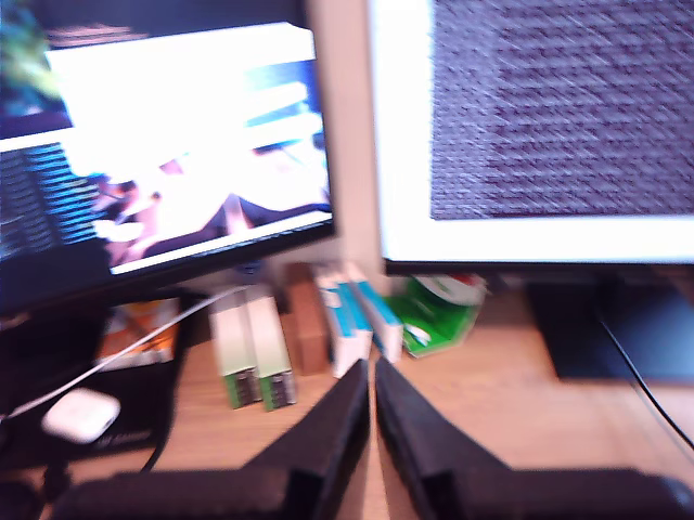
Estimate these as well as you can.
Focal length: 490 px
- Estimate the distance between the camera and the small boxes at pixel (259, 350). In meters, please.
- approximately 0.499 metres
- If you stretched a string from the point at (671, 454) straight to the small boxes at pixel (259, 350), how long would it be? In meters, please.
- approximately 0.394 metres
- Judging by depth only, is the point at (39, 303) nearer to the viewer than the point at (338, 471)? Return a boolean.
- false
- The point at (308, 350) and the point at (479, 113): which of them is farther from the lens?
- the point at (308, 350)
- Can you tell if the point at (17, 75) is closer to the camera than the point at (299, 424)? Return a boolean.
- false
